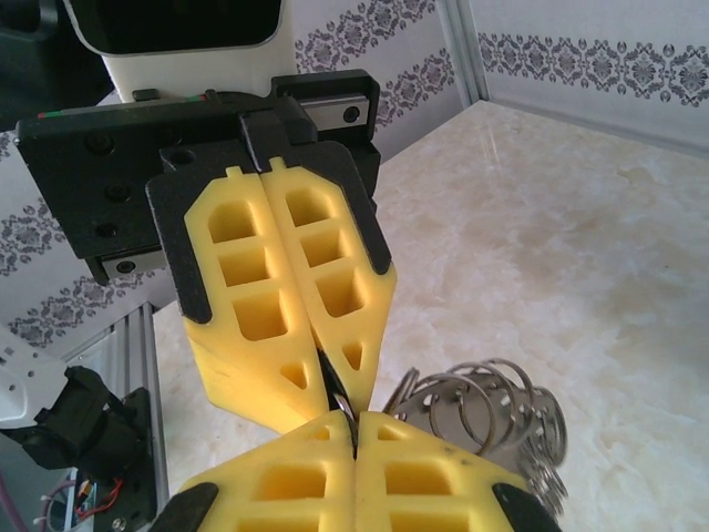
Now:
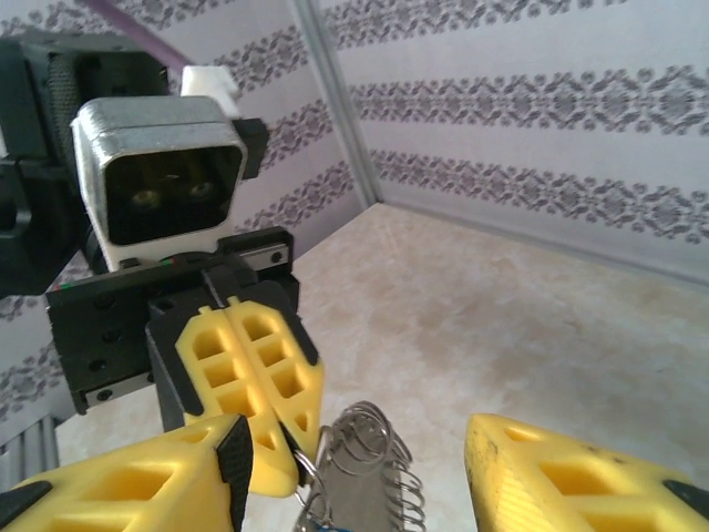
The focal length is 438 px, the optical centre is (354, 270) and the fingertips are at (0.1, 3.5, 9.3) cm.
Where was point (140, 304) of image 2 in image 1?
[154, 155]
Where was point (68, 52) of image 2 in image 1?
out of view
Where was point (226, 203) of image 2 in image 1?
[275, 6]
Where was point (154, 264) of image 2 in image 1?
[178, 100]
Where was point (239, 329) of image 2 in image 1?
[280, 206]
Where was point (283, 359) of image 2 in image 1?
[338, 259]
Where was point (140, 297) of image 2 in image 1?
[154, 145]
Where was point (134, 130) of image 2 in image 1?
out of view
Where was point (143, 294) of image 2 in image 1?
[158, 141]
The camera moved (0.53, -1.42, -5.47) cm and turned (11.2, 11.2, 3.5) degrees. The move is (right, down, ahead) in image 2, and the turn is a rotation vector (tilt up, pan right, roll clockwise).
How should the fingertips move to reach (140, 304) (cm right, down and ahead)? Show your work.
Same point in image 1: (154, 155)
Lens distortion: small
With the camera's turn undone = (154, 155) rotated by (-11.2, -11.2, -3.5) degrees = (42, 251)
Shift in x = 42 - 140 = -98 px
Pixels from centre = 42 - 354 = -312 px
Depth = (focal length * move right - pixels from centre * move ahead) / shift = (438 * 0.53 - (-312) * (-5.47)) / (-98) = (232.14 - 1706.64) / (-98) = -1474.5 / (-98) = 15.0 cm
Right of the camera = (x - centre x) * depth / focal length = (140 - 354) * 15.0 / 438 = -7.3 cm
Down from the camera = (y - centre y) * depth / focal length = (304 - 270) * 15.0 / 438 = 1.2 cm
Offset = (right, down, depth) - fingertips = (-7.3, 1.2, 15.0) - (0.1, 3.5, 9.3) = (-7.4, -2.3, 5.7) cm
If I closed now, would that point be between the fingertips? no
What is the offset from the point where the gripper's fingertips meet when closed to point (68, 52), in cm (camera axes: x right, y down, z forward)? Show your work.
Same point in image 1: out of view, so can't triangulate
Estimated depth ≈ 17.4 cm
Right of the camera ≈ -11.6 cm
Down from the camera ≈ -8.8 cm
Offset = (right, down, depth) - fingertips = (-11.6, -8.8, 17.4) - (0.1, 3.5, 9.3) = (-11.7, -12.3, 8.1) cm
If I closed now, would that point be between the fingertips? no
